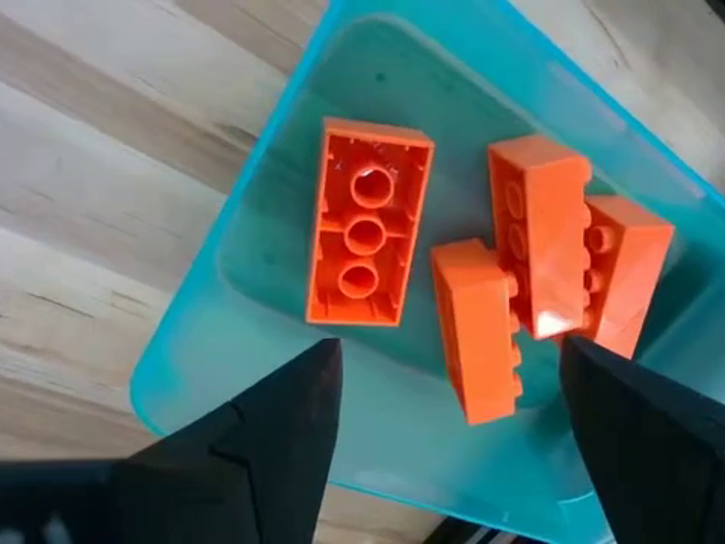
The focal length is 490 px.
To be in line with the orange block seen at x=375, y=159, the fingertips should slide 2 cm to the left.
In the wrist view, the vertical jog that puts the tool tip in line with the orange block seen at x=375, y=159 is 4 cm up.
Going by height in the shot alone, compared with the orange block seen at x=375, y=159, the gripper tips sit lower.
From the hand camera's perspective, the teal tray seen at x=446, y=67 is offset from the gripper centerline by 6 cm up.
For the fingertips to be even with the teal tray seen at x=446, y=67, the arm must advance 8 cm.
